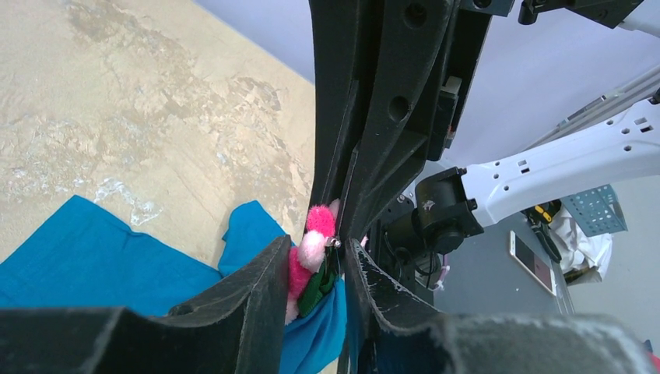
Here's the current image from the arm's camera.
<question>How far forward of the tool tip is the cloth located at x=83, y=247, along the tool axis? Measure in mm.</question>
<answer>Something like 69 millimeters.</answer>
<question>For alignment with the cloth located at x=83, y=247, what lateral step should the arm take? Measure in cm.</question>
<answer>Something like 20.4 centimeters to the left.</answer>
